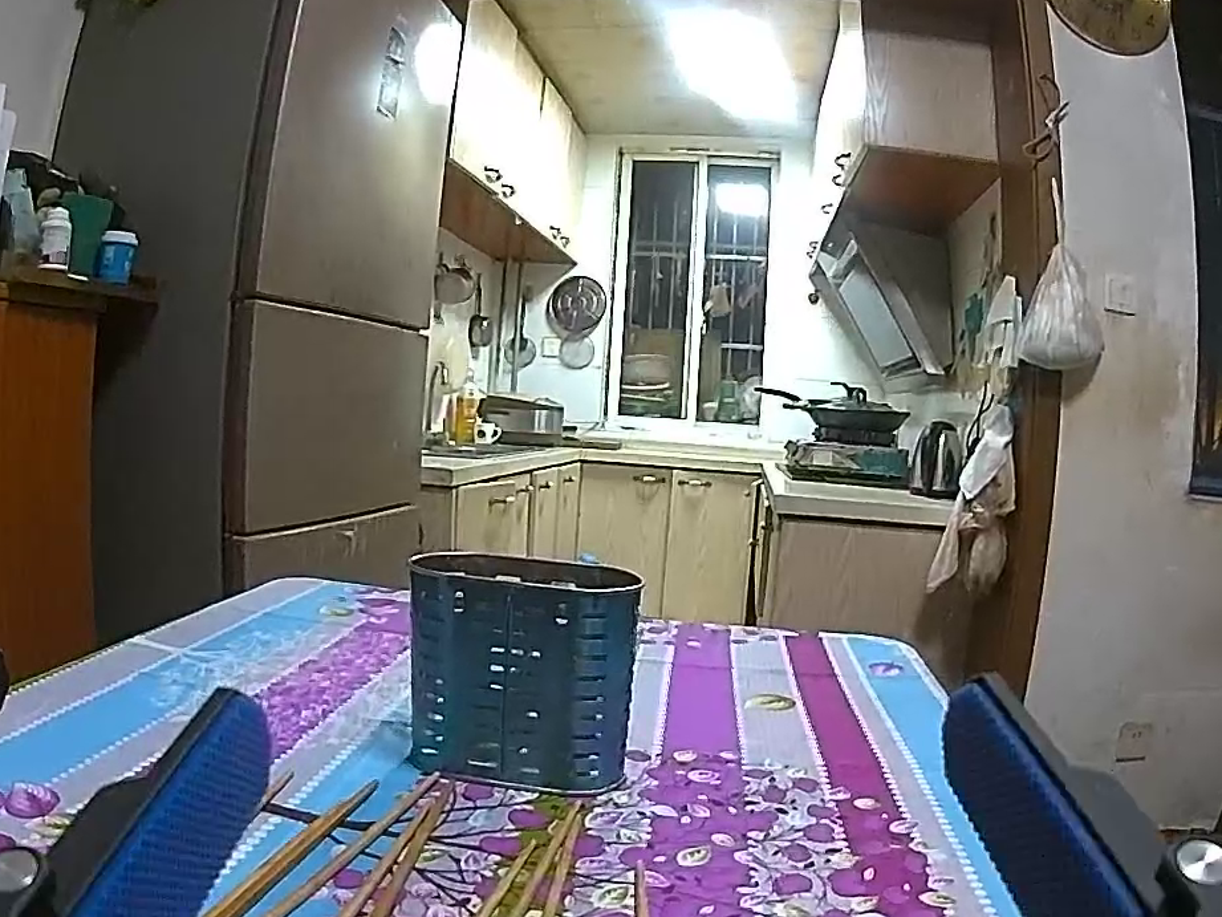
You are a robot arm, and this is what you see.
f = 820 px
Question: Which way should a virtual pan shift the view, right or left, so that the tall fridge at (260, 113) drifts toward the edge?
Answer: right

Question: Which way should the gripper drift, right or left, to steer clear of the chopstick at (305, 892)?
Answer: right

